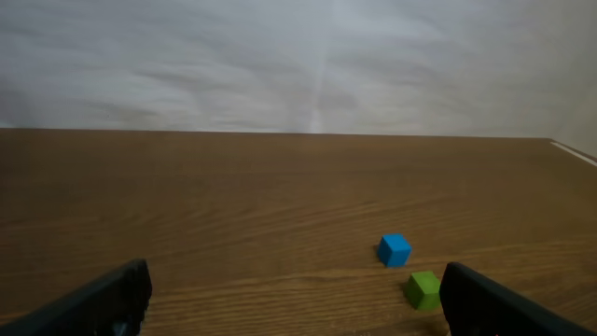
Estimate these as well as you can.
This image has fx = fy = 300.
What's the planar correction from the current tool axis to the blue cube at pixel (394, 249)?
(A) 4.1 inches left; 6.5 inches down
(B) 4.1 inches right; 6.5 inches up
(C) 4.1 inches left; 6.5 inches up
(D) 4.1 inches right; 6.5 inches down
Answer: D
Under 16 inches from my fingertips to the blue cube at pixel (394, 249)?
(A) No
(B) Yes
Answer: B
